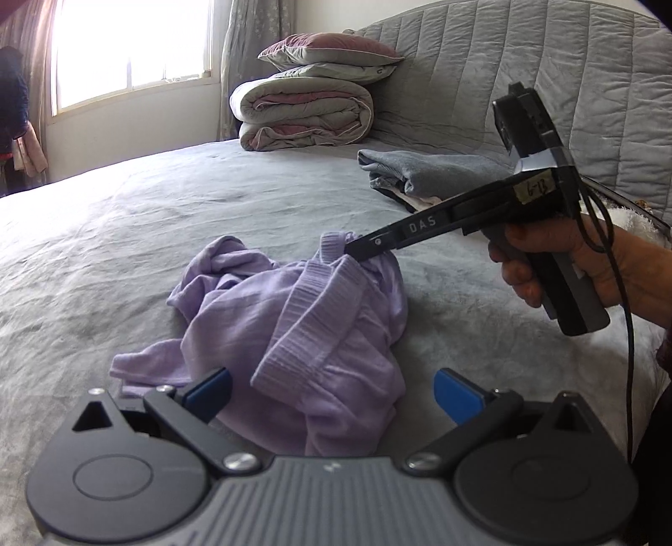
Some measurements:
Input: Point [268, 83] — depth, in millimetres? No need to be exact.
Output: 893
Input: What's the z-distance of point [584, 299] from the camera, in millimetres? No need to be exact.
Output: 165
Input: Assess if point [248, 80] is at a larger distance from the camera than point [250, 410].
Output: Yes
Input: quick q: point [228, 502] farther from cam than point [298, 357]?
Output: No
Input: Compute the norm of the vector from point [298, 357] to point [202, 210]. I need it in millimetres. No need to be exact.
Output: 420
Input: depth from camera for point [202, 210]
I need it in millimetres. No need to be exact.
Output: 465
